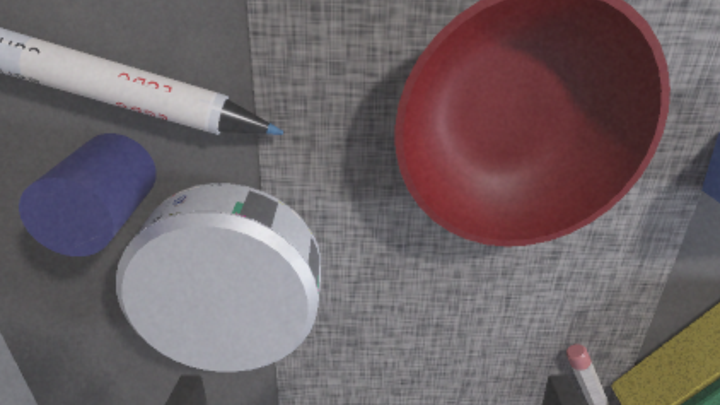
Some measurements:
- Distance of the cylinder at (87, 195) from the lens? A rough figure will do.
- approximately 18 cm
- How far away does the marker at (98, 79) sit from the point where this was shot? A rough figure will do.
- approximately 19 cm
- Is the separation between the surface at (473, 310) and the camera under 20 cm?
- no
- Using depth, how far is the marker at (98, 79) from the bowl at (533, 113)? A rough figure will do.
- approximately 17 cm
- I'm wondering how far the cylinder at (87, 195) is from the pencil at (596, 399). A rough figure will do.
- approximately 27 cm
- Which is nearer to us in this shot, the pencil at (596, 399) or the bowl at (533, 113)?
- the bowl
